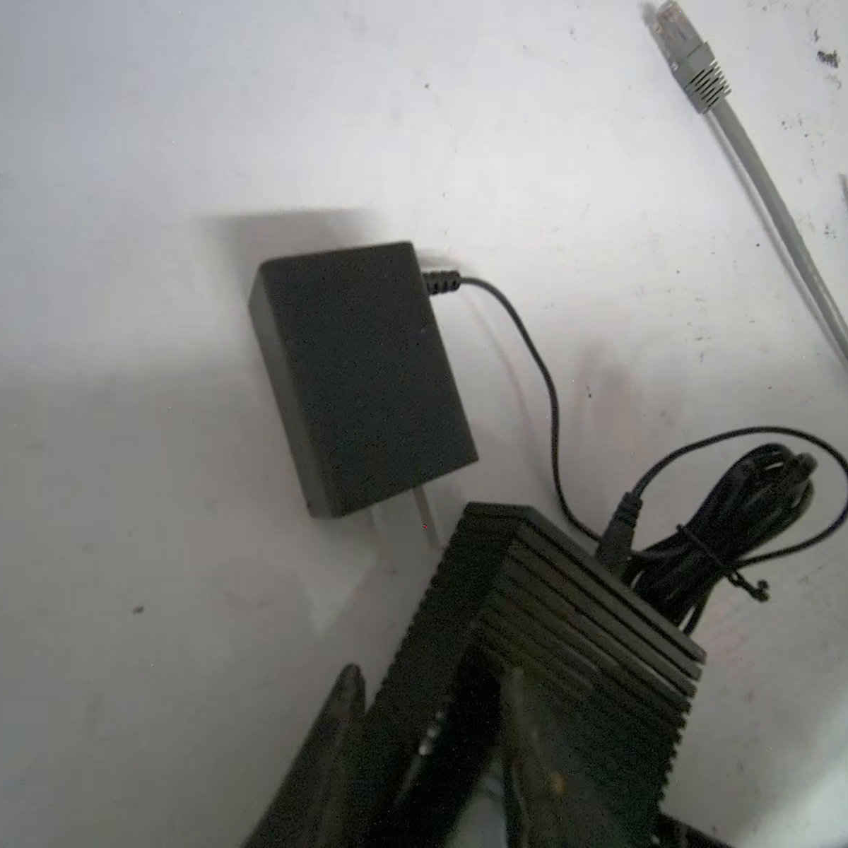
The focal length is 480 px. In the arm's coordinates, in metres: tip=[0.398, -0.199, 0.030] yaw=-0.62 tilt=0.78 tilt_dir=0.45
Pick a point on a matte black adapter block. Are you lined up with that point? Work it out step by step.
Matte black adapter block: at (345, 325)
Going straight down, the gripper lands at: (425, 689)
Offset right in the image ≈ -0.019 m
Offset up in the image ≈ 0.066 m
Image right, in the arm's axes = (cos(yaw), sin(yaw)) = (cos(-0.62), sin(-0.62)) = (0.814, -0.581)
Image up, in the arm's axes = (-sin(yaw), cos(yaw)) = (0.581, 0.814)
Move = offset right × image right + offset up × image up = -0.019 × (0.814, -0.581) + 0.066 × (0.581, 0.814) = (0.023, 0.065) m
New position = tip + move = (0.398, -0.199) + (0.023, 0.065) = (0.421, -0.134) m
Length of the move = √(0.023² + 0.065²) = 0.069 m
Lined up (within 0.02 m)? 0.069 ≥ 0.02, so no
